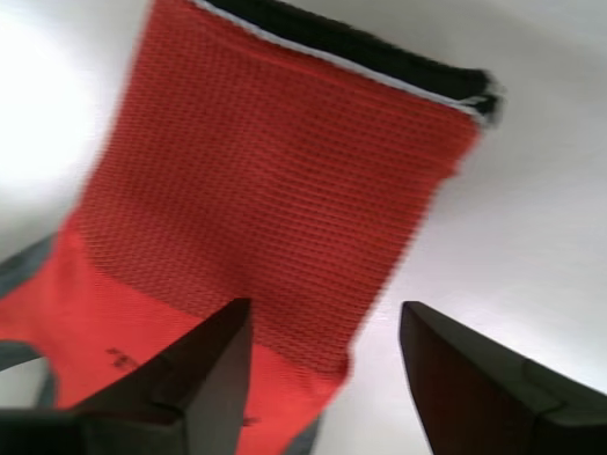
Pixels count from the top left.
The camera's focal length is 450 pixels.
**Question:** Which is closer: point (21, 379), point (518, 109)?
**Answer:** point (518, 109)

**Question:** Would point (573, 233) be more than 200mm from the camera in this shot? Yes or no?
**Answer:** no

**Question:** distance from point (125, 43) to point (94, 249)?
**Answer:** approximately 56mm

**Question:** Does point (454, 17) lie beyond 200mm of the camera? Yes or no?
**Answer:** no

